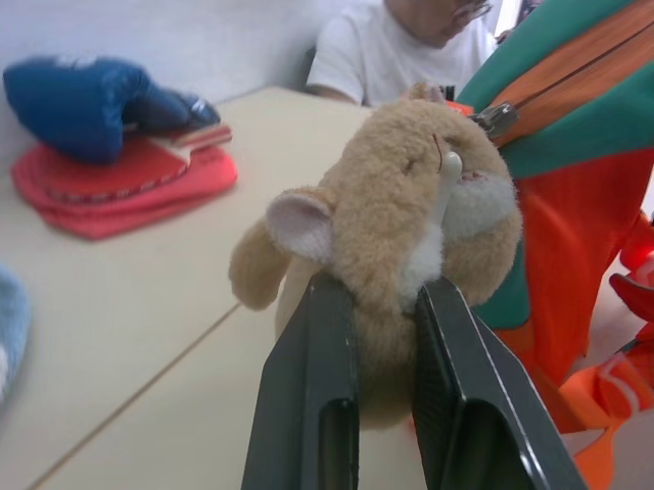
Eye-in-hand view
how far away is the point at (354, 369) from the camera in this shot The camera sees the point at (354, 369) at a depth of 2.4 inches.
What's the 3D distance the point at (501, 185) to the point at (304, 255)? Straight-line distance, the point at (501, 185) to the point at (304, 255): 2.0 inches.
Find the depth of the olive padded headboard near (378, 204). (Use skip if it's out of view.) skip
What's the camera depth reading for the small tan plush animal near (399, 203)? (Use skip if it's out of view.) The depth of the small tan plush animal near (399, 203) is 3.3 inches.
